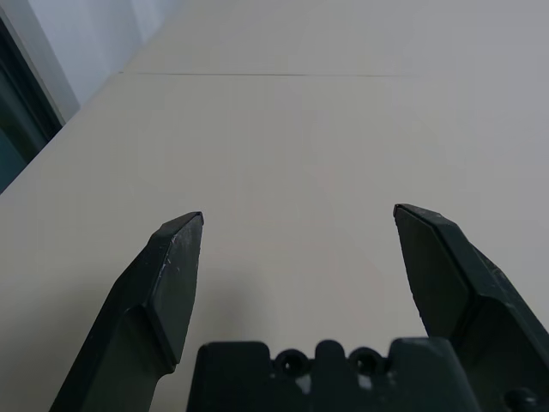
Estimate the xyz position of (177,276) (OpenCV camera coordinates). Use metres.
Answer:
(-0.029, 0.020, 0.097)

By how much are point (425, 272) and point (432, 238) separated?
0.038ft

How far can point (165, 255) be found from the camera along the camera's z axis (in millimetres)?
92

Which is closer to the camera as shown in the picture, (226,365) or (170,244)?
(226,365)

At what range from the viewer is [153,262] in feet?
0.29

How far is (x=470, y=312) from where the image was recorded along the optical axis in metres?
0.08

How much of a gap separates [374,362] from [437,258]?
46 millimetres

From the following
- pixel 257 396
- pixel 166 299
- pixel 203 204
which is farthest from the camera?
pixel 203 204

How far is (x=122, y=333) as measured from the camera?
2.90 inches

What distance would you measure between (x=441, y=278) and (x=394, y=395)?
4.8cm

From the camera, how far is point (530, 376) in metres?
0.07

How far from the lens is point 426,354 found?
0.195ft

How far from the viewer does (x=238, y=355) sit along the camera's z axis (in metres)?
0.06

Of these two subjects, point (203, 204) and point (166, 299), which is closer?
point (166, 299)

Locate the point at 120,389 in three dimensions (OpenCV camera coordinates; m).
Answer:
(-0.033, 0.039, 0.071)

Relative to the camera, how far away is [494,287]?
7.7 cm

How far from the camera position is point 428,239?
10.0cm

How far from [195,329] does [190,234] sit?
10.3 centimetres

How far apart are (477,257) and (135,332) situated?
8.7 cm

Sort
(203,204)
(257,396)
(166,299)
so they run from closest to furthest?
(257,396) → (166,299) → (203,204)

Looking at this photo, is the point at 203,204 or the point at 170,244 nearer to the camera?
the point at 170,244

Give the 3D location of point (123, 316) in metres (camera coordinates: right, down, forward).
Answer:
(-0.034, 0.024, 0.075)
